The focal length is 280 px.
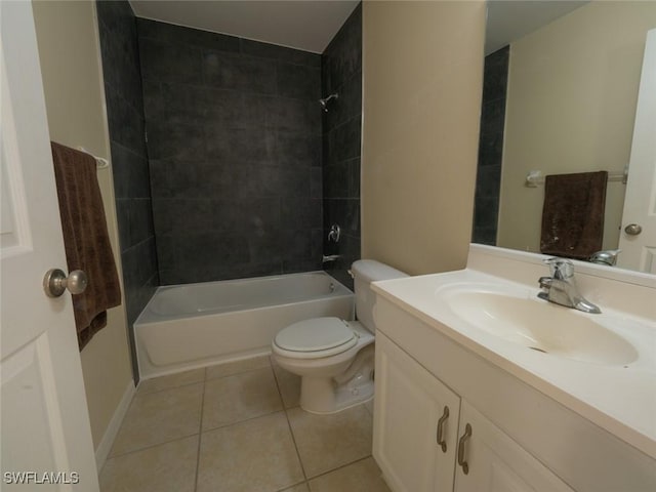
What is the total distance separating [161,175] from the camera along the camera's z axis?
2.28 meters

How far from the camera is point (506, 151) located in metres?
1.06

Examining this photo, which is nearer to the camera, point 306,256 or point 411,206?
point 411,206

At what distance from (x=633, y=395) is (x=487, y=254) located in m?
0.72

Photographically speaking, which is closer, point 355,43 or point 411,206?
point 411,206

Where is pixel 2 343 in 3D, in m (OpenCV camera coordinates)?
(-0.52, 0.16, 0.46)

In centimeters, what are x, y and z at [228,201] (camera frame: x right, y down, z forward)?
(-87, -39, 249)

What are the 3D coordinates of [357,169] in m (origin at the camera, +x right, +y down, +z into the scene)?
(0.21, -0.55, 2.04)

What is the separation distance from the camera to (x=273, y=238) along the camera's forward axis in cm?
267

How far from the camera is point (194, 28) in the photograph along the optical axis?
221 cm

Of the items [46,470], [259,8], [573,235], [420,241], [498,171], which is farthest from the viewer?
[259,8]

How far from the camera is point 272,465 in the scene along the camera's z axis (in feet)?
3.97

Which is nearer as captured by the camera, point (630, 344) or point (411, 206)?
point (630, 344)

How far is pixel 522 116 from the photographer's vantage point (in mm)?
1013

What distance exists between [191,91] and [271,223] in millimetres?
1230

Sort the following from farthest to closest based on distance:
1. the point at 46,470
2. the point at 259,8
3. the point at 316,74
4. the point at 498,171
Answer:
1. the point at 316,74
2. the point at 259,8
3. the point at 498,171
4. the point at 46,470

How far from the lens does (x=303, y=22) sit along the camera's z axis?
2.10 metres

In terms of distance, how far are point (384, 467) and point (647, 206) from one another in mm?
1119

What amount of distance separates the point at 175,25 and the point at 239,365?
256 centimetres

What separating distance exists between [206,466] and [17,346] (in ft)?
3.42

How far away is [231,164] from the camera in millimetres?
2449

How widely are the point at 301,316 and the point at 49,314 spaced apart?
1633 millimetres

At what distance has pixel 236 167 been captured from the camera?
2.47 meters
